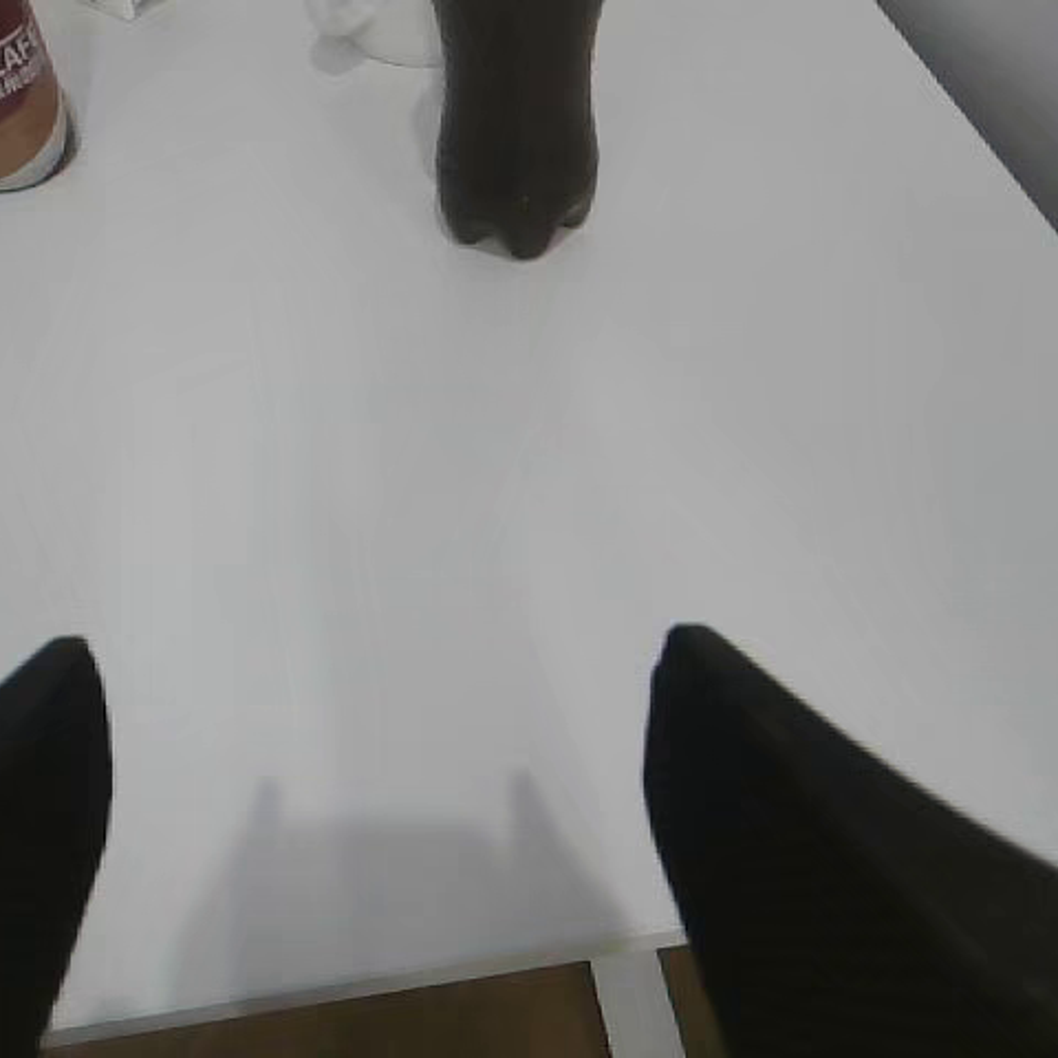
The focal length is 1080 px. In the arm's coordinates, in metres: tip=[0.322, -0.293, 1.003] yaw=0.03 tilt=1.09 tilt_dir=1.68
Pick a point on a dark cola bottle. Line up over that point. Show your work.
Dark cola bottle: pixel (516, 122)
Spot straight below the gripper: (472, 1014)
Gap right in the picture ≈ 0.033 m
Gap up in the picture ≈ 0.222 m
Picture right, in the arm's axes = (cos(yaw), sin(yaw)) = (cos(0.03), sin(0.03)) = (1.000, 0.030)
Picture up, in the arm's axes = (-sin(yaw), cos(yaw)) = (-0.030, 1.000)
Move = gap right · picture right + gap up · picture up = 0.033 · (1.000, 0.030) + 0.222 · (-0.030, 1.000) = (0.026, 0.223) m
Goal = tip + move = (0.322, -0.293) + (0.026, 0.223) = (0.348, -0.070) m
Distance to move = √(0.026² + 0.223²) = 0.225 m
Already lined up (within 0.02 m)? 0.225 ≥ 0.02, so no
